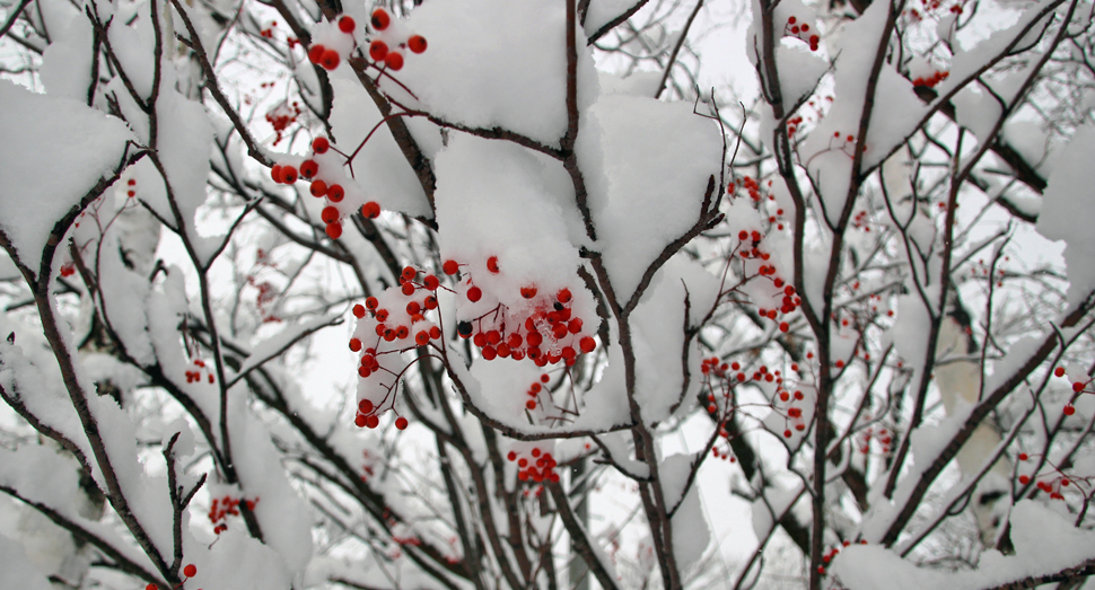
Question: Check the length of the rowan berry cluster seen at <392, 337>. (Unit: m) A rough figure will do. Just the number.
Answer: 0.10

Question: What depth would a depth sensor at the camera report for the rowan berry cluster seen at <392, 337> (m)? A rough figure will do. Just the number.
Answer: 0.36

